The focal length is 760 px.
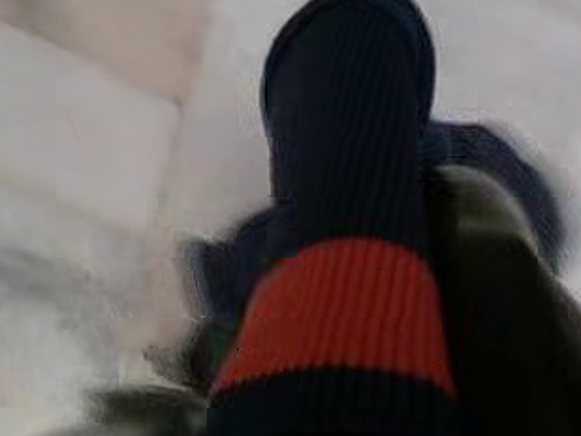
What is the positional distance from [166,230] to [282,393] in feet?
1.89

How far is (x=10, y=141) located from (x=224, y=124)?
7.25 inches

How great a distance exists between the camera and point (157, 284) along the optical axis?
0.65 metres

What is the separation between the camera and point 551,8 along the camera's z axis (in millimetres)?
634

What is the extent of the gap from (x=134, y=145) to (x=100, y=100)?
0.05m

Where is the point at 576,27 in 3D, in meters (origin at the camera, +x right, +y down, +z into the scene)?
(0.244, -0.163, 0.635)

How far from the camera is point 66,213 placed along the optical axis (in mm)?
651

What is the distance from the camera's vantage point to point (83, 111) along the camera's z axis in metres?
0.65

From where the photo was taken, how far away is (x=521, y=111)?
639mm

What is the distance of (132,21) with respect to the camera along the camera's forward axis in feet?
2.10

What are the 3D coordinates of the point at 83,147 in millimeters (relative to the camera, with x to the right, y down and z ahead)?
(-176, -60, 648)

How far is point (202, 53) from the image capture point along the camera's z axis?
0.64 m

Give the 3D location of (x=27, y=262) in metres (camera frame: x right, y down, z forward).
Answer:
(-0.224, 0.037, 0.655)

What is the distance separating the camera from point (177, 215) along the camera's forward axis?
2.130 ft

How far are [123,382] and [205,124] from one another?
0.23 m

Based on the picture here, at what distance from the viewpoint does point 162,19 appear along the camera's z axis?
0.64 m
